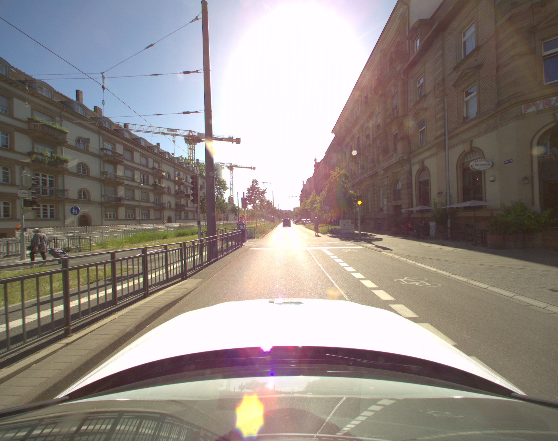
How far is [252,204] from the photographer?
25455mm

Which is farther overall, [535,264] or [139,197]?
[139,197]

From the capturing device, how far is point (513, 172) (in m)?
9.38

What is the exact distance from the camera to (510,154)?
948 cm

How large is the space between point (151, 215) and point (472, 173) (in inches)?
1752

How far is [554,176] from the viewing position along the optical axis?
382 inches

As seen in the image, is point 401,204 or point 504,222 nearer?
point 504,222

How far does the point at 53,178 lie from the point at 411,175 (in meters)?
36.2

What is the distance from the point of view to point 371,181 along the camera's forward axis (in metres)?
24.9

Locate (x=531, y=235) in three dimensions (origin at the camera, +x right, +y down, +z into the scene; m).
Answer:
(10.57, 0.69, 8.87)

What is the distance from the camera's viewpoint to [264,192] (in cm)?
2445

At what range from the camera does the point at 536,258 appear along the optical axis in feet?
22.7

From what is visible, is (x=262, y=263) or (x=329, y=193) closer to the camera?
(x=262, y=263)

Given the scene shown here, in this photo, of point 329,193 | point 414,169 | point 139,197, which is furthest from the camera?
point 139,197

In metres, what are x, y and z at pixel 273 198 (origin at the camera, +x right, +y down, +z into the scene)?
(-2.77, -5.92, 59.50)

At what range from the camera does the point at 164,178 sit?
43.4 meters

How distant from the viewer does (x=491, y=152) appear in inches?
411

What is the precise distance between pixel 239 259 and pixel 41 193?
27513 millimetres

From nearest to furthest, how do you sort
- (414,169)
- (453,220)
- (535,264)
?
(535,264), (453,220), (414,169)

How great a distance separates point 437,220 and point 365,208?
1483 cm

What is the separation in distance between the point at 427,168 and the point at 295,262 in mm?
13759

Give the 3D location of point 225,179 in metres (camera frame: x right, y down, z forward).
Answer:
(-20.55, -14.22, 74.82)

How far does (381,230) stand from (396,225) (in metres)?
4.96
